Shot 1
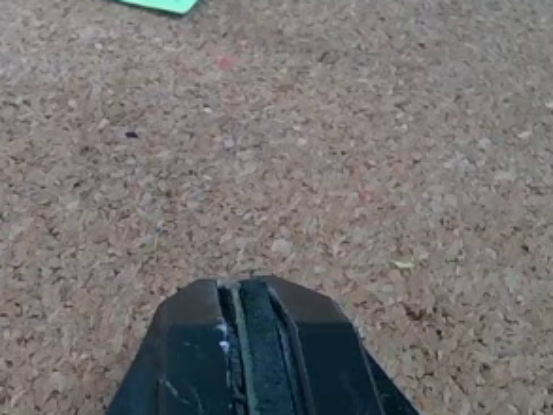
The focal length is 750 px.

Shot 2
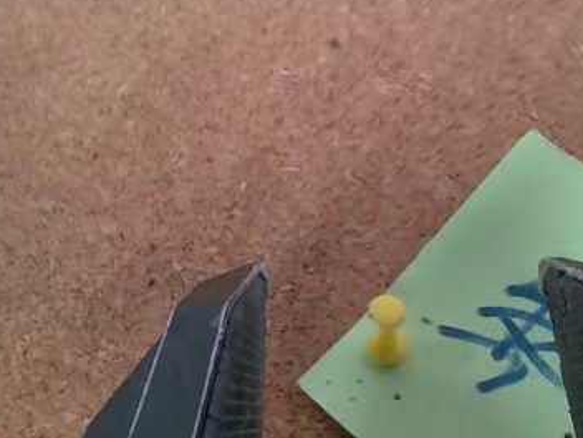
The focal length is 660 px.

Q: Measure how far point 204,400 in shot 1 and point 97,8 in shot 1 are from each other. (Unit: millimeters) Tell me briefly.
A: roughly 119 mm
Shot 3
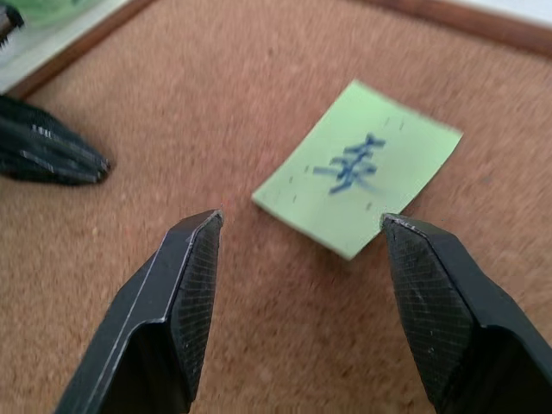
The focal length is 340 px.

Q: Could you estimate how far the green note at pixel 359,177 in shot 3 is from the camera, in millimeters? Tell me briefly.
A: About 134 mm from the camera.
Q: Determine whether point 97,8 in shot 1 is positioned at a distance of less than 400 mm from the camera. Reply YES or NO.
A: YES
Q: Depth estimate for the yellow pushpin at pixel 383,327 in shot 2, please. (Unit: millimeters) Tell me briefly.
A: The yellow pushpin at pixel 383,327 in shot 2 sits about 114 mm away.
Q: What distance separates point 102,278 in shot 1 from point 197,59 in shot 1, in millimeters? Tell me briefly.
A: Roughly 61 mm in a straight line.
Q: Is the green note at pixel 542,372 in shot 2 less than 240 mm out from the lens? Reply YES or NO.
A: YES
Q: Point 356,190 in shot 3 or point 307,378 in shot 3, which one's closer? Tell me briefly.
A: Point 307,378 in shot 3 is closer.
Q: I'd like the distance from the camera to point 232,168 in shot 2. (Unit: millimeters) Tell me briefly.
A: 154 mm from the camera.
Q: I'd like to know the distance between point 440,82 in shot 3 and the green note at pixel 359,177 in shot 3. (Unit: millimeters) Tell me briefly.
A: Estimated: 61 mm.
